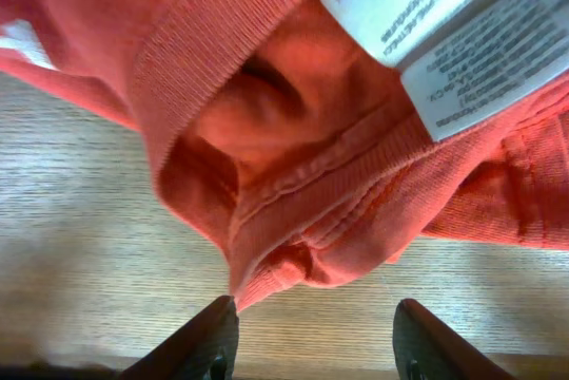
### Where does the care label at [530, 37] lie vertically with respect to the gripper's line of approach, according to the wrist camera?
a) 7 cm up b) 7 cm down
a

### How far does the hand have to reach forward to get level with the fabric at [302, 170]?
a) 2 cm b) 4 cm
a

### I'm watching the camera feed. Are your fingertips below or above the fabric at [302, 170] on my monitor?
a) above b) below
b

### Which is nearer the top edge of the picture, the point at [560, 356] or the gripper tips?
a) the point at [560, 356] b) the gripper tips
b

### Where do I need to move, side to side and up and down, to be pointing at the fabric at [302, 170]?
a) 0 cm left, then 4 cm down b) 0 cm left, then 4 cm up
b

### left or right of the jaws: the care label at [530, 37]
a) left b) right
b

